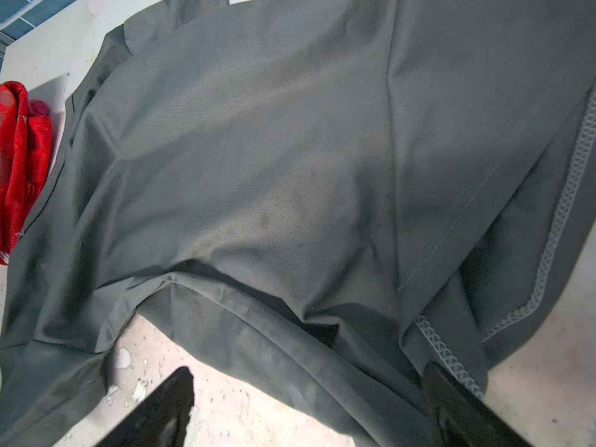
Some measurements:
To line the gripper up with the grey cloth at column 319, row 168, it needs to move 1.4 centimetres to the right.
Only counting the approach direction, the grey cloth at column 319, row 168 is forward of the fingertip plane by 11.7 centimetres.
